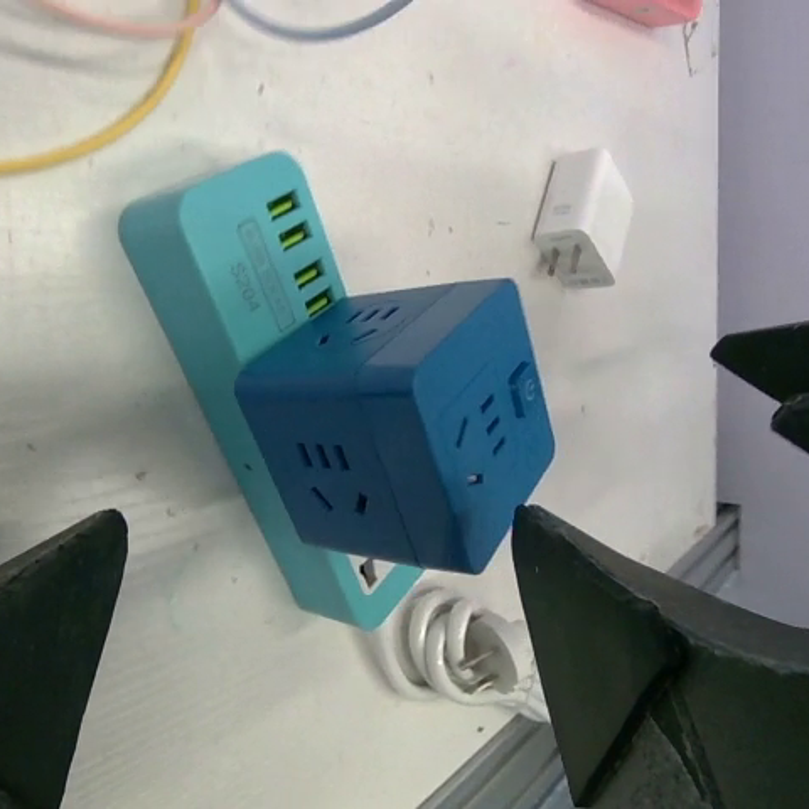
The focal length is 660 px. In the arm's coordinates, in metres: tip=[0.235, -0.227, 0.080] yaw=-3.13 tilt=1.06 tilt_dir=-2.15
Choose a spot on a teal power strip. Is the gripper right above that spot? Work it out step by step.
Teal power strip: at (231, 257)
Where the gripper would land: (155, 484)
Gap right in the image: about 0.006 m
Gap up in the image: about 0.065 m
Image right, in the arm's axes = (cos(yaw), sin(yaw)) = (cos(-3.13), sin(-3.13)) = (-1.000, -0.012)
Image up, in the arm's axes = (-sin(yaw), cos(yaw)) = (0.012, -1.000)
Move = gap right * image right + gap up * image up = 0.006 * (-1.000, -0.012) + 0.065 * (0.012, -1.000) = (-0.005, -0.065) m
Goal = tip + move = (0.235, -0.227) + (-0.005, -0.065) = (0.230, -0.292) m
Length of the move = sqrt((-0.005)^2 + (-0.065)^2) = 0.065 m
Lined up (within 0.02 m)? 0.065 >= 0.02, so no
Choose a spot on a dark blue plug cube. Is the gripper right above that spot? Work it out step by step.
Dark blue plug cube: at (396, 413)
Where the gripper would land: (155, 484)
Gap right in the image: about 0.010 m
Gap up in the image: about 0.024 m
Image right, in the arm's axes = (cos(yaw), sin(yaw)) = (cos(-3.13), sin(-3.13)) = (-1.000, -0.012)
Image up, in the arm's axes = (-sin(yaw), cos(yaw)) = (0.012, -1.000)
Move = gap right * image right + gap up * image up = 0.010 * (-1.000, -0.012) + 0.024 * (0.012, -1.000) = (-0.010, -0.024) m
Goal = tip + move = (0.235, -0.227) + (-0.010, -0.024) = (0.225, -0.251) m
Length of the move = sqrt((-0.010)^2 + (-0.024)^2) = 0.026 m
Lined up (within 0.02 m)? 0.026 >= 0.02, so no
